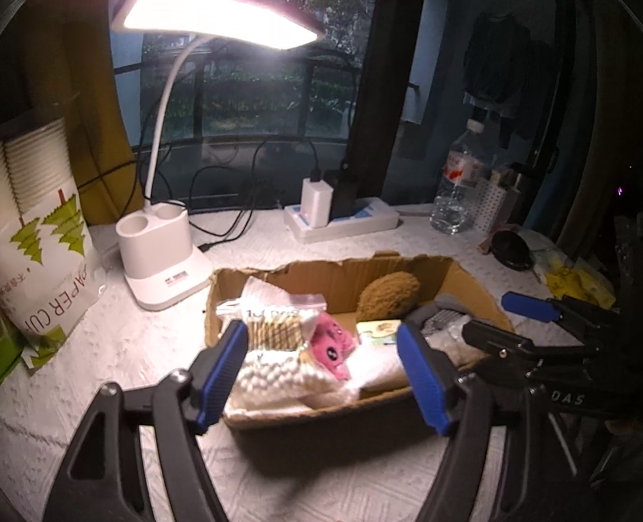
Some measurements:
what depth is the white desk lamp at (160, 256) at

10 inches.

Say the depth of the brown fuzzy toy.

9 inches.

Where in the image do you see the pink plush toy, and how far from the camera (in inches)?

(333, 348), 8 inches

